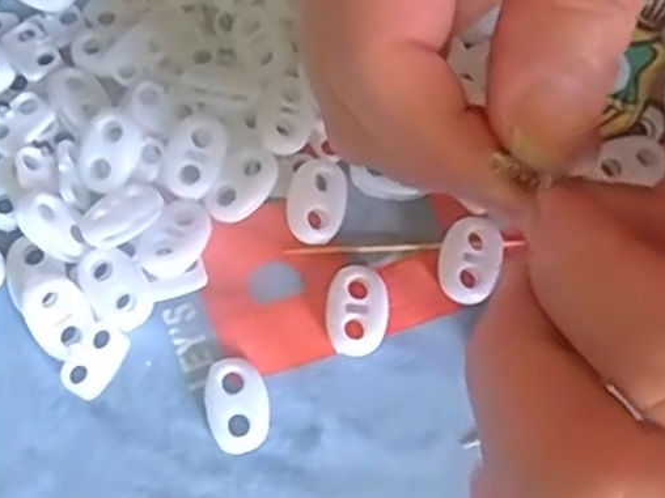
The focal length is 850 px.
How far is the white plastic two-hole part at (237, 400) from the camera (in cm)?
20.7
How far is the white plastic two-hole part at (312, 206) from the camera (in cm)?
22.1
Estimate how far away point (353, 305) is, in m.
0.211
